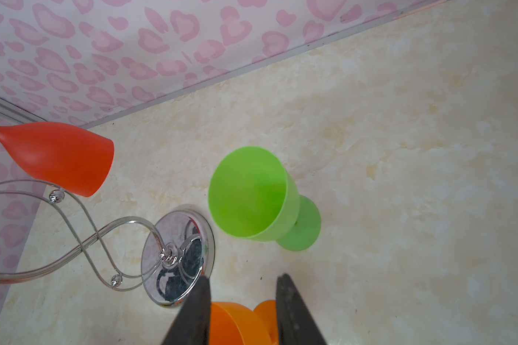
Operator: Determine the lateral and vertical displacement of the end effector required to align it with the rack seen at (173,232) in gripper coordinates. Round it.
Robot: Go 11 cm to the left and 23 cm down.
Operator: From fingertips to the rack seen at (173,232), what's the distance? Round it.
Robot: 37 cm in a straight line.
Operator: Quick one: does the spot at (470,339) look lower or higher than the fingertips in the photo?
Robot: The spot at (470,339) is lower in the photo.
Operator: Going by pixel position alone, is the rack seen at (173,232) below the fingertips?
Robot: No.
